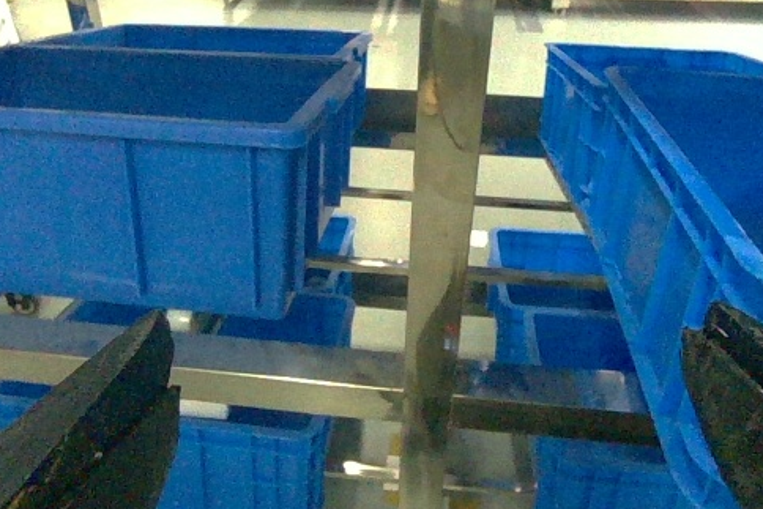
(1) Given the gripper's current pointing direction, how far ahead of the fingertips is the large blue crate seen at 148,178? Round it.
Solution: Close to 14 inches.
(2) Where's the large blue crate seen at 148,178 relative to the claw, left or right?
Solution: I'd say left.
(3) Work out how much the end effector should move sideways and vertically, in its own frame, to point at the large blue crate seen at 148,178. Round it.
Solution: Move 7 inches to the left and 7 inches down.
